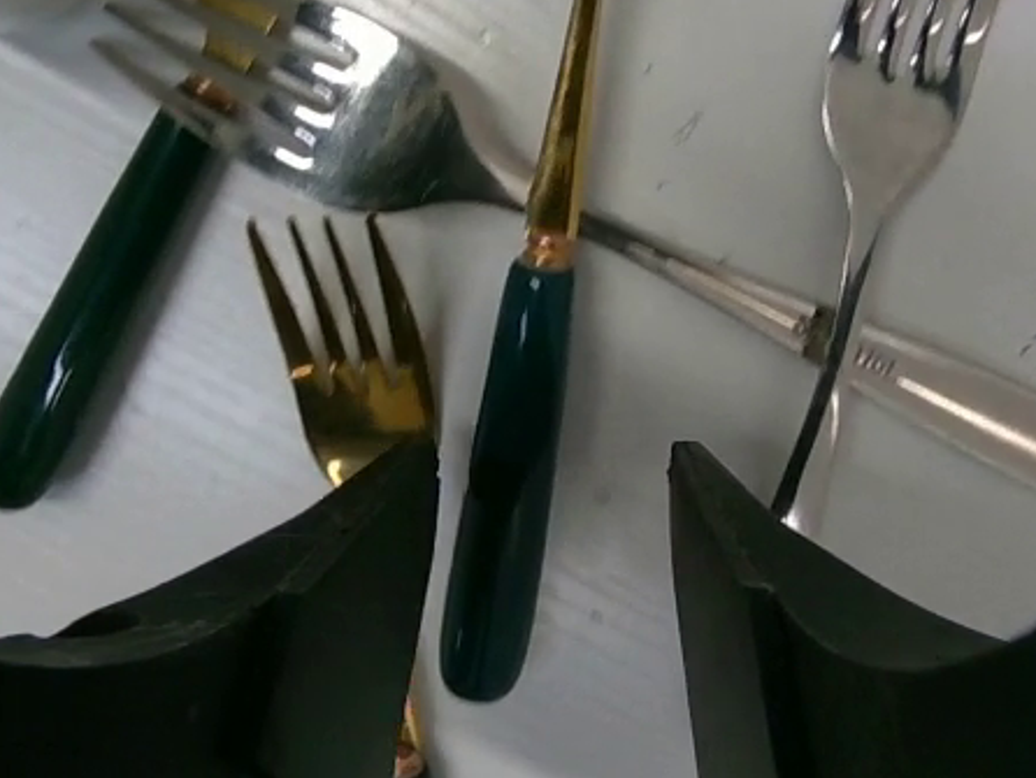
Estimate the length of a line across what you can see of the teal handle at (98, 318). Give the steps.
Physical size ~ 1.2 cm
Endpoints: (56, 297), (124, 332)
Apparent size = sqrt((124 - 56)**2 + (332 - 297)**2) = 76 px
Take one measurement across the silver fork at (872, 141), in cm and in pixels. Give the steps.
Physical size ~ 1.9 cm
Endpoints: (825, 125), (937, 163)
Apparent size = sqrt((937 - 825)**2 + (163 - 125)**2) = 118 px
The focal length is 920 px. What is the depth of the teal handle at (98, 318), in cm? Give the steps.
Depth = focal length * physical size / apparent size = 920 * 1.2 / 76 = 14.5 cm
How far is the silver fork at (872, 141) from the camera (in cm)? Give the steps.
Depth = focal length * physical size / apparent size = 920 * 1.9 / 118 = 14.8 cm
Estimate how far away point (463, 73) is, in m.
0.143
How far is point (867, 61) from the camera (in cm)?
14.2
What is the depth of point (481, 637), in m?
0.160
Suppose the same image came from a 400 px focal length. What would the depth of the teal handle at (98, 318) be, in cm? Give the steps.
Depth = focal length * physical size / apparent size = 400 * 1.2 / 76 = 6.3 cm
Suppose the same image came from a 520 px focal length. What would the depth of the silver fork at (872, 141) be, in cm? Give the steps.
Depth = focal length * physical size / apparent size = 520 * 1.9 / 118 = 8.4 cm
